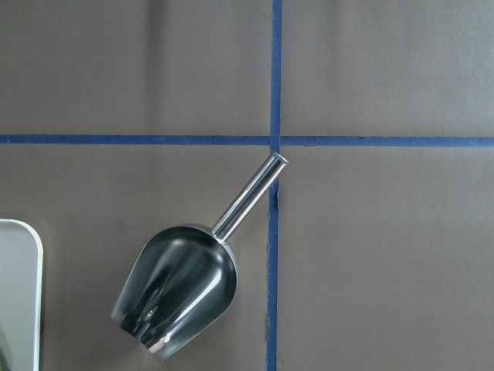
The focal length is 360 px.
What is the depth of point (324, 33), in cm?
37.5
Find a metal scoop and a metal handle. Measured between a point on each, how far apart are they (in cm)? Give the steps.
Metal scoop: at (181, 285), depth ≈ 33.9 cm
Metal handle: at (273, 165), depth ≈ 31.6 cm
Offset across the image ≈ 14.2 cm
Depth offset = 33.9 - 31.6 = 2.3 cm
Distance = √(offset across the image² + depth offset²) = √(14.2² + 2.3²) = 14.4 cm
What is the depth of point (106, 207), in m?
0.381
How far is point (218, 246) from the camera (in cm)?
32.7
